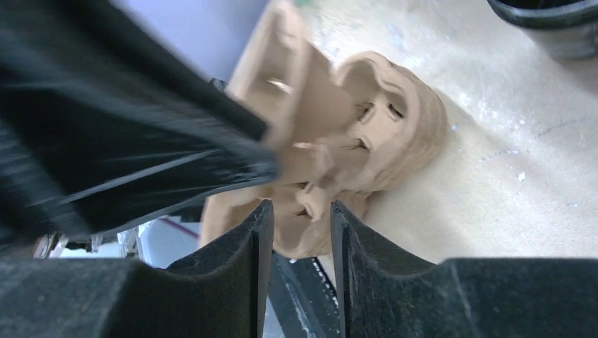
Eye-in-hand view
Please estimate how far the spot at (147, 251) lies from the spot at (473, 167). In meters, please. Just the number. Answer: 0.864
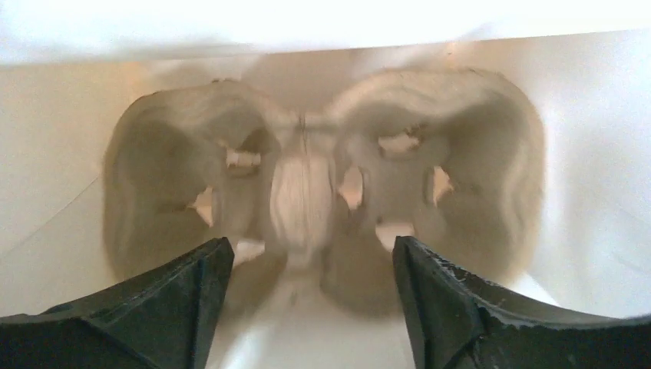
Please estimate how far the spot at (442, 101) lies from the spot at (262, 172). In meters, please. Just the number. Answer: 0.081
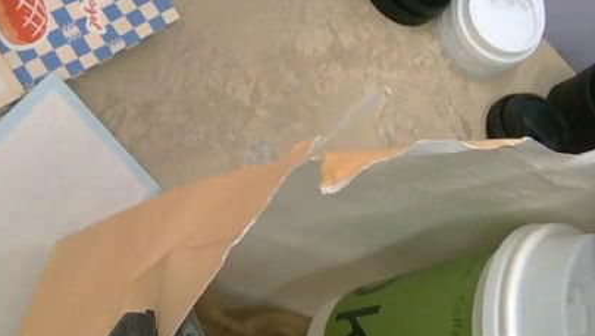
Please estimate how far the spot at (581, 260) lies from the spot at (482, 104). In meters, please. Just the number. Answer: 0.427
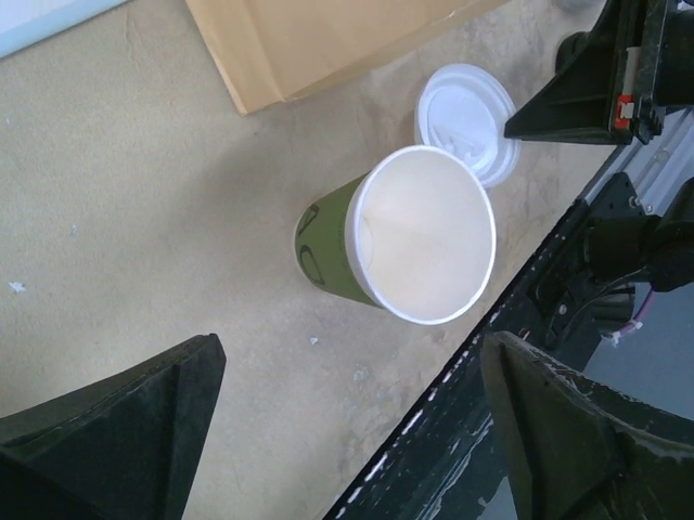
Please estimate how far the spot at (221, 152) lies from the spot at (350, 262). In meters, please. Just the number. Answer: 0.125
